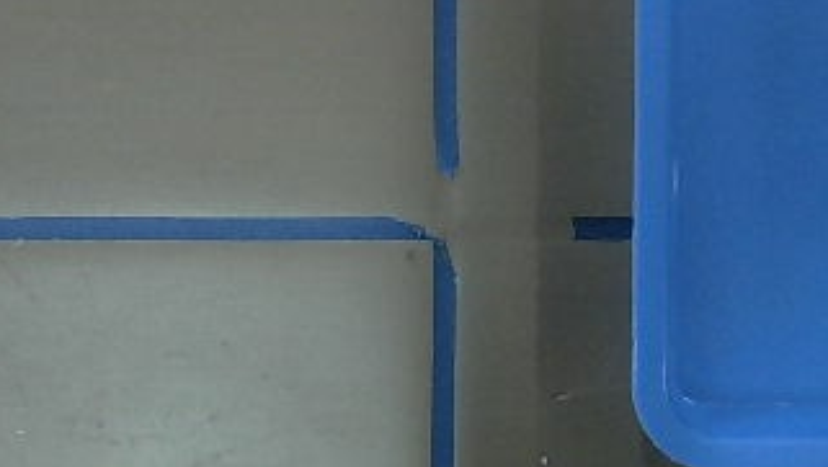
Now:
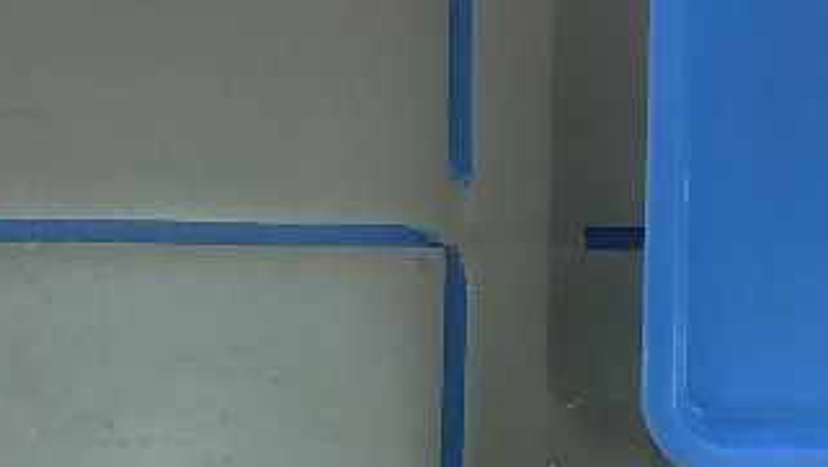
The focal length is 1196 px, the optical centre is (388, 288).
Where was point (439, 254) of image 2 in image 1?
[427, 246]
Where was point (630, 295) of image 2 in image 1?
[620, 286]
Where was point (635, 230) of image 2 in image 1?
[624, 220]
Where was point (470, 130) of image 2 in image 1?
[457, 121]
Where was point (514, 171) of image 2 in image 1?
[501, 162]
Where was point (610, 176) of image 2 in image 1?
[598, 166]
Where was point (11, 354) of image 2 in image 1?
out of view
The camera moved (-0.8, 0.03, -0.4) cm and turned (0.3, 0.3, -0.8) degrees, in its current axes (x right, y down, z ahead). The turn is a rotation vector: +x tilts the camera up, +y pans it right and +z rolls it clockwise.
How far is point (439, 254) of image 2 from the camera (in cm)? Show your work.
In image 1: (427, 246)
Lens distortion: small
With the camera's turn undone = (427, 246) rotated by (-0.3, -0.3, 0.8) degrees = (421, 253)
Disparity in x = 421 - 439 = -18 px
Pixels from centre = 421 - 388 = 33 px
Depth = (focal length × move right - pixels from centre × move ahead) / disparity = (1196 × (-0.8) - 33 × (-0.4)) / (-18) = (-956.8 - (-13.2)) / (-18) = -943.6 / (-18) = 52.4 cm
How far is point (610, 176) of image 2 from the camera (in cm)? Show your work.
In image 1: (598, 166)
Lens distortion: small
With the camera's turn undone = (598, 166) rotated by (-0.3, -0.3, 0.8) degrees = (593, 175)
Disparity in x = 593 - 610 = -17 px
Pixels from centre = 593 - 388 = 205 px
Depth = (focal length × move right - pixels from centre × move ahead) / disparity = (1196 × (-0.8) - 205 × (-0.4)) / (-17) = (-956.8 - (-82)) / (-17) = -874.8 / (-17) = 51.5 cm
